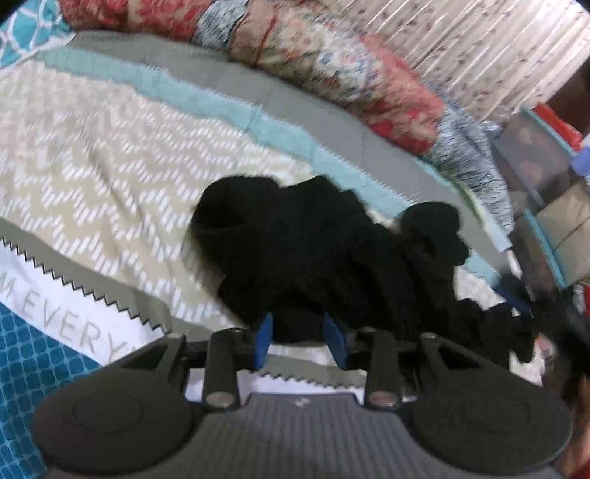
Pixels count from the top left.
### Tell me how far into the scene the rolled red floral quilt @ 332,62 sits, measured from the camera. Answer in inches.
18.7 inches.

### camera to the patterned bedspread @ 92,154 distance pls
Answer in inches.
7.5 inches.

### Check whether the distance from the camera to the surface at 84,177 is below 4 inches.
Nope.

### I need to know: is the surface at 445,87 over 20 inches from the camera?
Yep.

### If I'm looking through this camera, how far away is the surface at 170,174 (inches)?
9.1 inches.

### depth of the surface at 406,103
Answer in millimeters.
554 millimeters.

